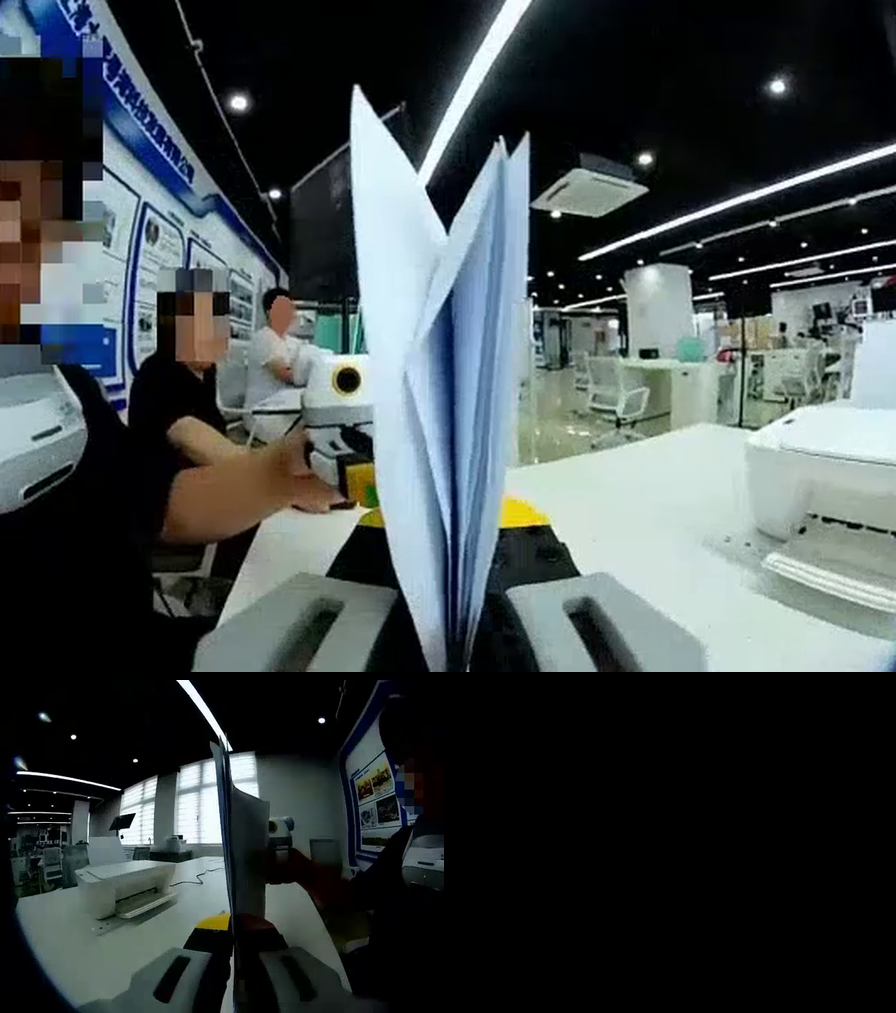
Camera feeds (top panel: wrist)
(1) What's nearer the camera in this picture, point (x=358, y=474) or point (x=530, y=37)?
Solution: Point (x=358, y=474)
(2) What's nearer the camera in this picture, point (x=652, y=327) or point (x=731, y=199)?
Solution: Point (x=731, y=199)
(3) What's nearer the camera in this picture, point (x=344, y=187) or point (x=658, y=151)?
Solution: Point (x=344, y=187)
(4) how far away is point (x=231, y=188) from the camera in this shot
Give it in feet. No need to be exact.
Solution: Around 10 feet
